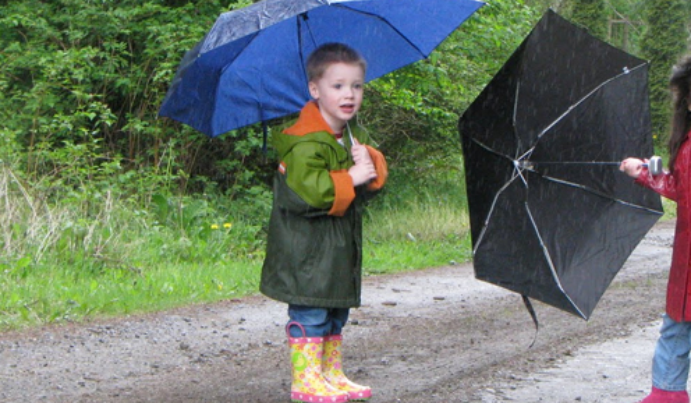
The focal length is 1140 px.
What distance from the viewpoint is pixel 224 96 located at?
18.6ft

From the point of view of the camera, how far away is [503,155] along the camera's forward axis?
5176mm

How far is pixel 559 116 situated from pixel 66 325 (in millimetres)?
3627

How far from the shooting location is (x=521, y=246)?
16.9 feet

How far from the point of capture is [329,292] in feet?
16.9

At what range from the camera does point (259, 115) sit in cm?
582

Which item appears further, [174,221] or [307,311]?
[174,221]

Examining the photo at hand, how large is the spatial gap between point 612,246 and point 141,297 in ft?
13.2

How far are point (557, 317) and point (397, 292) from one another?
1.50 m

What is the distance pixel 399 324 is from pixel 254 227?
409 cm

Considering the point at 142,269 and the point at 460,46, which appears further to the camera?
the point at 460,46

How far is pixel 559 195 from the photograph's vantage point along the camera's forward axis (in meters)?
5.15

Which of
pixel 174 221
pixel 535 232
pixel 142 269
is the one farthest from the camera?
pixel 174 221

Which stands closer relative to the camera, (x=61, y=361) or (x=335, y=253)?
(x=335, y=253)

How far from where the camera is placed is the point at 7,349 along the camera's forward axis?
650cm

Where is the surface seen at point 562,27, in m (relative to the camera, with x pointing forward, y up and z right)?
(4.99, 0.77, 0.96)

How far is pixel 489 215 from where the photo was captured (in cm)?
523

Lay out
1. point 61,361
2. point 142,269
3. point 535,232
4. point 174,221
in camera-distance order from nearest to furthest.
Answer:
point 535,232, point 61,361, point 142,269, point 174,221

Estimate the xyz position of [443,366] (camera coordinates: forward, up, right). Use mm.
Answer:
(6346, -911, 545)

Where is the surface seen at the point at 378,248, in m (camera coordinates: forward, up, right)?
(11.24, -0.47, 0.32)

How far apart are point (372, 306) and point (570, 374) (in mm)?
2397

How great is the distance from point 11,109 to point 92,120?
0.85 metres

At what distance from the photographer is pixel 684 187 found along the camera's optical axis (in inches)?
200
